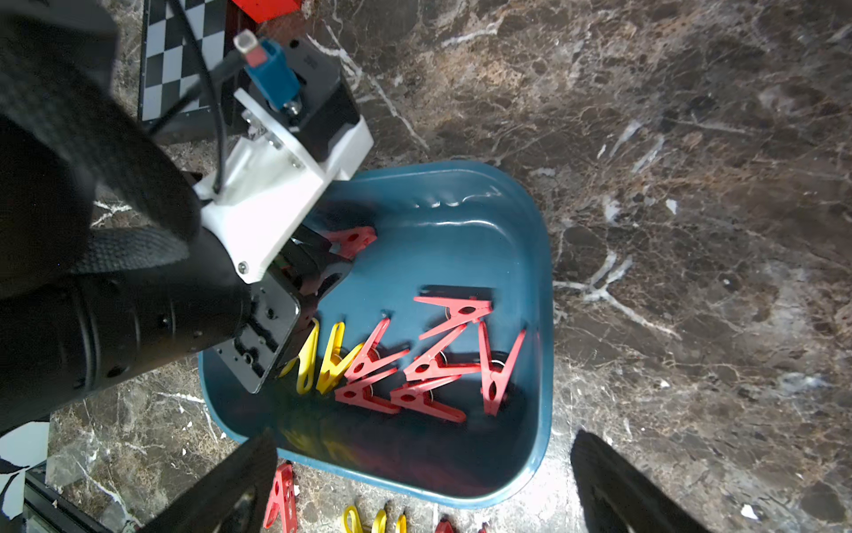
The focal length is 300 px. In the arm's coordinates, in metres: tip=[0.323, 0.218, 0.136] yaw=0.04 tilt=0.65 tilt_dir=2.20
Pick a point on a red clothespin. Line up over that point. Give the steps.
Red clothespin: at (353, 240)
Where the gripper would land: (489, 368)
Error right in the image: about -0.103 m
Error up in the image: about 0.083 m
Image right, in the arm's axes = (cos(yaw), sin(yaw)) = (cos(0.04), sin(0.04)) = (0.999, 0.040)
Image up, in the arm's axes = (-sin(yaw), cos(yaw)) = (-0.040, 0.999)
Move = error right * image right + error up * image up = -0.103 * (0.999, 0.040) + 0.083 * (-0.040, 0.999) = (-0.106, 0.079) m
Goal = tip + move = (0.323, 0.218) + (-0.106, 0.079) = (0.217, 0.297) m
Length of the move = sqrt((-0.106)^2 + 0.079^2) = 0.132 m
Lined up already (within 0.02 m)? 0.132 >= 0.02, so no
